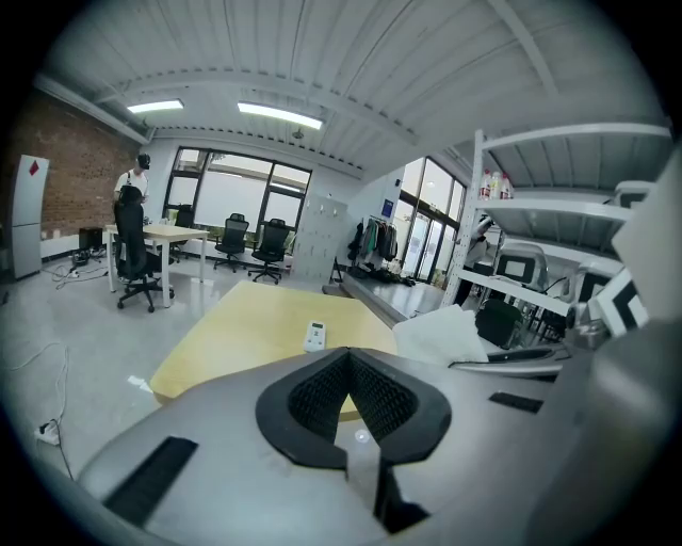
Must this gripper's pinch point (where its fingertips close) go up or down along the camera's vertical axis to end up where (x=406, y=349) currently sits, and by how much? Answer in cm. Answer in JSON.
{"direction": "down", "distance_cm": 2.7}

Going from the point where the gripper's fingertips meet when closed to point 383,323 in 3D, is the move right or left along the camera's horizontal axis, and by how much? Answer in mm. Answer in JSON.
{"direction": "right", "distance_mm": 150}

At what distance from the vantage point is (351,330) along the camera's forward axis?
1.655 feet

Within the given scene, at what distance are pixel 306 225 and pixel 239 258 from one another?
5.473ft

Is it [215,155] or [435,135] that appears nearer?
[435,135]

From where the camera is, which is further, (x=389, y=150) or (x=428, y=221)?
(x=428, y=221)

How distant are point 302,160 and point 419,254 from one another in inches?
179.18

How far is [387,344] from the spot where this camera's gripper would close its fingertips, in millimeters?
407

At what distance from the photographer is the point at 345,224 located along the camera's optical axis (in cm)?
388.3

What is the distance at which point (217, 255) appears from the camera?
304.3 centimetres

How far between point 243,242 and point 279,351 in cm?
349.1

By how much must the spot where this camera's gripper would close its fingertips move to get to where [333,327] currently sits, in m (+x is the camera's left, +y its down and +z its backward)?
(0.042, 0.126, -0.381)

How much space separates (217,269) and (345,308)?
316.2cm

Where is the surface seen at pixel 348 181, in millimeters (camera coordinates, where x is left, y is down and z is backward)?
(-134, -2244, -3704)

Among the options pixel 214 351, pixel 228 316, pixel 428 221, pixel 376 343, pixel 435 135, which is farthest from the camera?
pixel 428 221

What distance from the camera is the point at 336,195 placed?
12.120 ft

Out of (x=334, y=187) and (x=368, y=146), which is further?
(x=334, y=187)

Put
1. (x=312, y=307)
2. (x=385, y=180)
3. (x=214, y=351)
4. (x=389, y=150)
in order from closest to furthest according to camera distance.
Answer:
(x=214, y=351) → (x=312, y=307) → (x=389, y=150) → (x=385, y=180)

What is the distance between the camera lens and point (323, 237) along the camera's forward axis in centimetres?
331.6

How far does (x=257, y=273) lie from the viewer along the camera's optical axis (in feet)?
9.955

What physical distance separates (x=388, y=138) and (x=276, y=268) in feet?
10.967

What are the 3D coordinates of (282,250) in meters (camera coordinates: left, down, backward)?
(1.151, -0.406, -2.918)

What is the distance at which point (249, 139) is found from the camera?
2630 millimetres

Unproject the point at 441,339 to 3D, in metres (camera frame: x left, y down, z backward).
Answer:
(-0.094, 0.065, -0.133)

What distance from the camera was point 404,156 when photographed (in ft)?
7.450

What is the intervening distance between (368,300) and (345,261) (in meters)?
1.692

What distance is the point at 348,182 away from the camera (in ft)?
12.171
